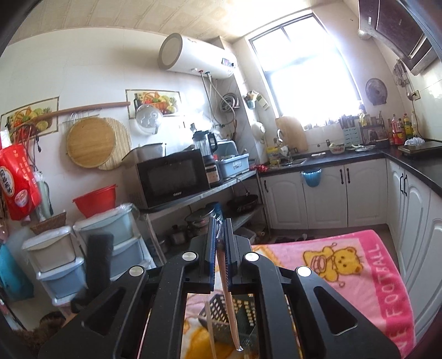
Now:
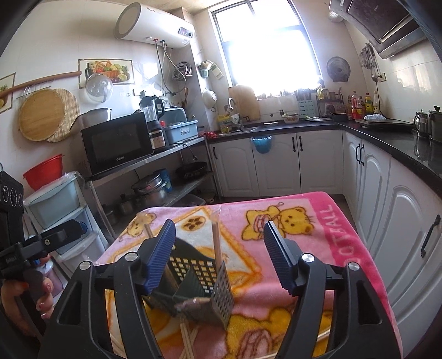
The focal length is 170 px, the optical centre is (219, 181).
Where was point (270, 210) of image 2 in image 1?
[324, 251]
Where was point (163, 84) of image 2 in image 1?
[212, 116]
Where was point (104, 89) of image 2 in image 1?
[155, 121]
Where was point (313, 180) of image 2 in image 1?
[359, 211]
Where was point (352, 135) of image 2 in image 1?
[396, 164]
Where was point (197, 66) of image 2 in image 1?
[243, 97]
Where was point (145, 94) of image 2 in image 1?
[196, 127]
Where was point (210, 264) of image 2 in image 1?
hidden
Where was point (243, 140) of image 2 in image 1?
[293, 174]
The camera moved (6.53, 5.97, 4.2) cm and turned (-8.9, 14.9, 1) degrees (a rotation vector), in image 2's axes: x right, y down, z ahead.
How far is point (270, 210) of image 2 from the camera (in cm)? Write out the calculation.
In image 1: (324, 251)
Lens distortion: too large to triangulate
Depth by eye ≈ 54.3 cm
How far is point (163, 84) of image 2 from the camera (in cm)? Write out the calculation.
In image 1: (212, 116)
Lens distortion: too large to triangulate
Depth by eye ≈ 159.1 cm
